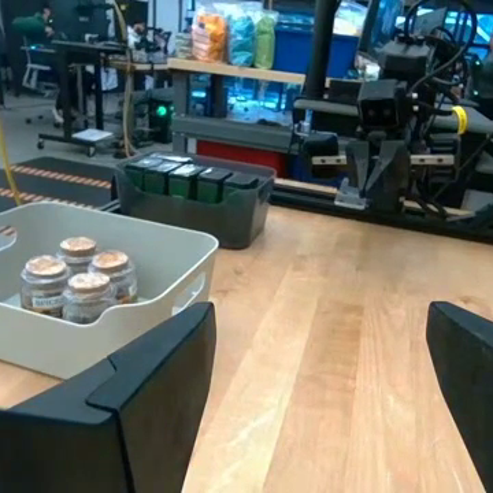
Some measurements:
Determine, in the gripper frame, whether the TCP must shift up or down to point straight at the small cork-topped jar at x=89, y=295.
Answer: down
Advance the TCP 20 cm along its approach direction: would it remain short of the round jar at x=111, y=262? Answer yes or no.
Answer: yes
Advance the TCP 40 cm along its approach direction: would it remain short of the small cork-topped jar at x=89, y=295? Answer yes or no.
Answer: no
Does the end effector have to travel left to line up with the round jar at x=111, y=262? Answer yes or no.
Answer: yes
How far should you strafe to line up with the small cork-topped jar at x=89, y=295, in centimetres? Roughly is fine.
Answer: left 15
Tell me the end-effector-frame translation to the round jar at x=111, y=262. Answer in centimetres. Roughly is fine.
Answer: left 15 / down 8 / forward 25
